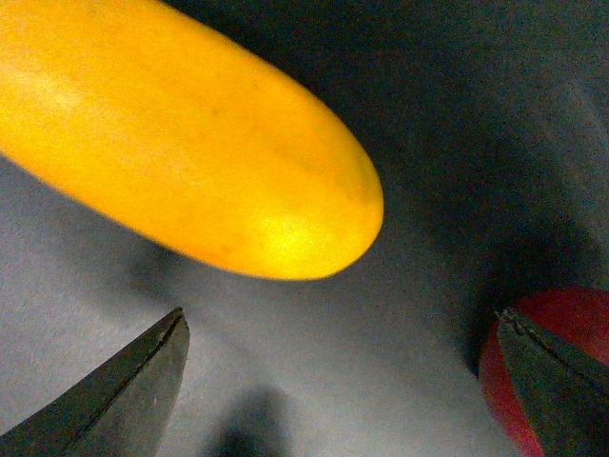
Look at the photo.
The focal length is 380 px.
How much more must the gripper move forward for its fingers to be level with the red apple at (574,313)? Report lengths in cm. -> 3.0 centimeters
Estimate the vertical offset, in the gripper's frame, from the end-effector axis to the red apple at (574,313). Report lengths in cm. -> 2.5 centimeters down
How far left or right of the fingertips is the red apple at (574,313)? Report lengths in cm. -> 9.1 centimeters to the right
